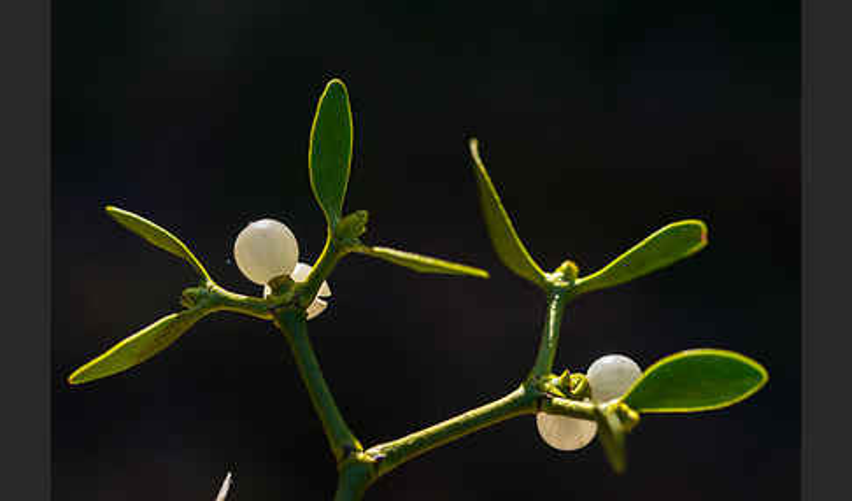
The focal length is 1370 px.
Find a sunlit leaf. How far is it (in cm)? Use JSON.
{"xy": [504, 226], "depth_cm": 18.3}
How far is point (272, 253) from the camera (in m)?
0.20
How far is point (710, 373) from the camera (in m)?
0.17
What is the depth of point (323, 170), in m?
0.20
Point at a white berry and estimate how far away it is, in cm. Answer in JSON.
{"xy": [318, 300], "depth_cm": 21.9}
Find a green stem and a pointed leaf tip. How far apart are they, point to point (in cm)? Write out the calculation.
Green stem: pixel (453, 430), depth: about 18.6 cm
Pointed leaf tip: pixel (332, 149), depth: about 20.4 cm
Difference in the image plane: about 4.3 cm
Depth difference = 20.4 - 18.6 = 1.8 cm
Total distance = sqrt(difference in the image plane^2 + depth difference^2) = sqrt(4.3^2 + 1.8^2) = 4.7 cm
